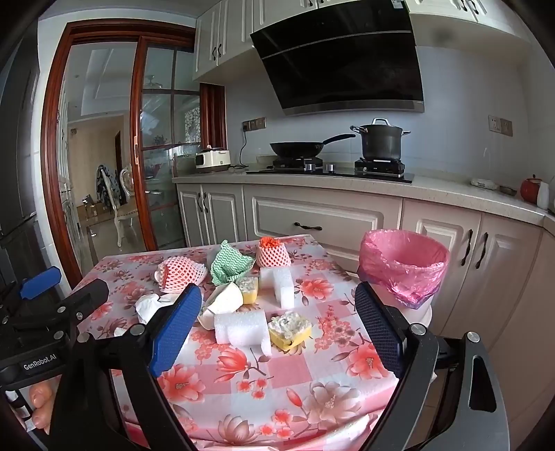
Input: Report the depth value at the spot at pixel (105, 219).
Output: 365.2 centimetres
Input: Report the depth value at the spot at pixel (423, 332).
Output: 6.6 centimetres
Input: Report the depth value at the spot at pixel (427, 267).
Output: 36.1 centimetres
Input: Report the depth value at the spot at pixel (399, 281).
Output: 39.5 centimetres
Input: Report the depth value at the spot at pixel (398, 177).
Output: 76.7 centimetres
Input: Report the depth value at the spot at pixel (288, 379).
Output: 25.1 centimetres
